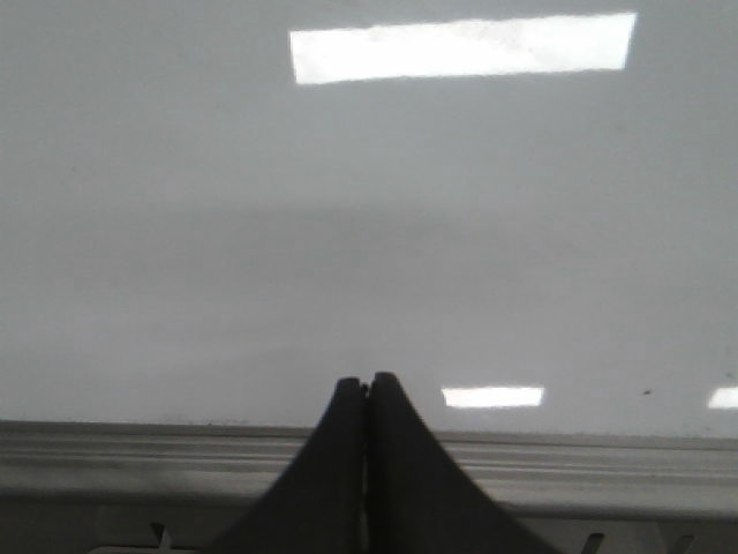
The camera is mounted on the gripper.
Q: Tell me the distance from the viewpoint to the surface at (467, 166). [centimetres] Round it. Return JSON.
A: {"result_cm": 18}
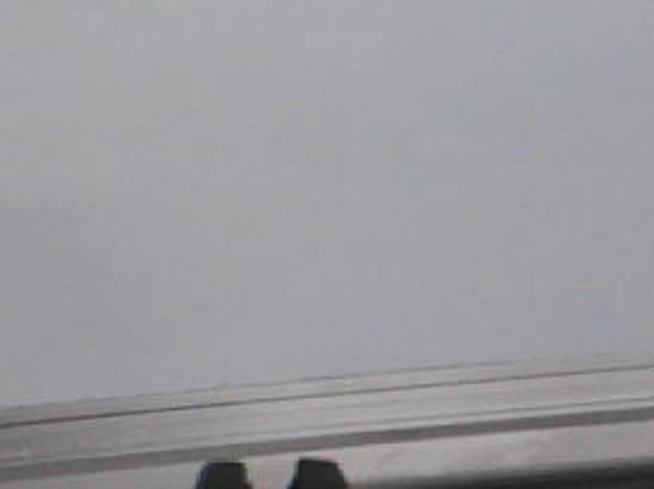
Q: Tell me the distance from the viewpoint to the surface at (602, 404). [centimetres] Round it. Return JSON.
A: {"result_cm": 19}
